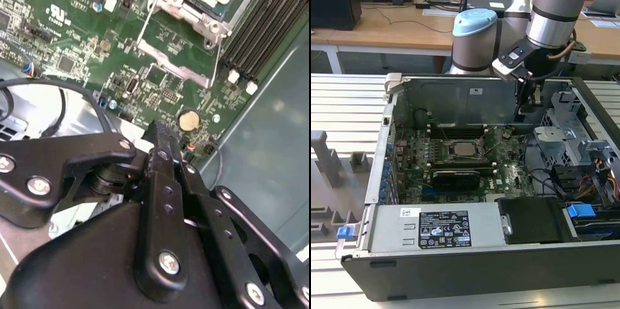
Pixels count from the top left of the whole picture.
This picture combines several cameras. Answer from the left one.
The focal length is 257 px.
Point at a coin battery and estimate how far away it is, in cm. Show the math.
Location: (188, 118)
Endpoints: (177, 120), (200, 120)
Size in pixels = 200 - 177 = 23 px
Actual size ≈ 2.2 cm
Depth = focal length · actual size / size in pixels = 257 · 2.2 / 23 = 24.6 cm
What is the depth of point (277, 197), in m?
0.164
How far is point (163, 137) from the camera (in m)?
0.146
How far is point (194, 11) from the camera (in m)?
0.200
